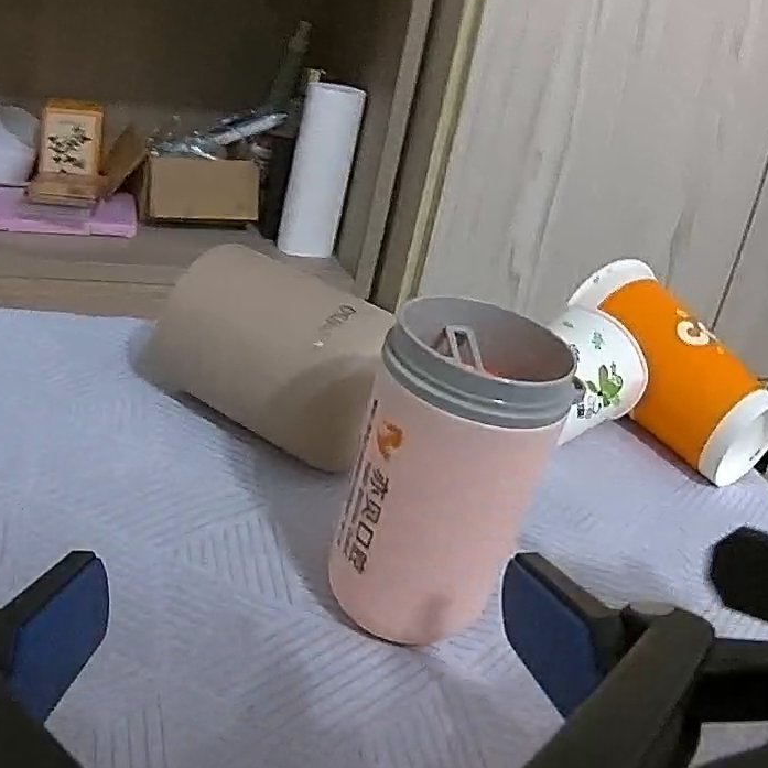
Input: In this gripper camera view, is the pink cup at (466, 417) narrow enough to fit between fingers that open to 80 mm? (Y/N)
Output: Y.
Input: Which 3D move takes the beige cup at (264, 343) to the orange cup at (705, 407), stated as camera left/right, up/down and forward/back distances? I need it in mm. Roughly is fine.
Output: Right by 235 mm, then down by 31 mm, then forward by 64 mm.
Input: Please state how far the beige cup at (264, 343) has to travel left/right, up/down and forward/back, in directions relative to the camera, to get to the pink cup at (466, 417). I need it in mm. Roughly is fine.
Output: Right by 60 mm, then down by 25 mm, then back by 117 mm.
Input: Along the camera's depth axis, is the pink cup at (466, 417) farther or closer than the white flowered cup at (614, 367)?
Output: Closer.
